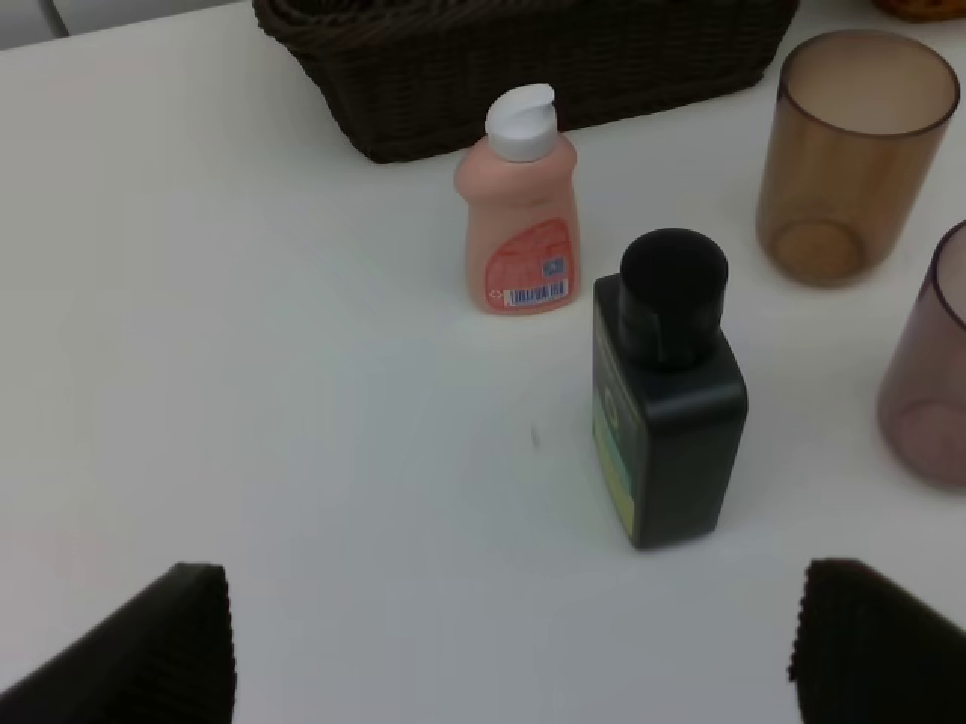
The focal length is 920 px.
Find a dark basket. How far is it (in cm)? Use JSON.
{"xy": [411, 74], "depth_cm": 46.6}
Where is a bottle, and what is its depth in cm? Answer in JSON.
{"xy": [669, 385], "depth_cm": 28.9}
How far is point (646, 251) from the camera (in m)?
0.280
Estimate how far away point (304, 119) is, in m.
0.547
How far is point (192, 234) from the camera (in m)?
0.499
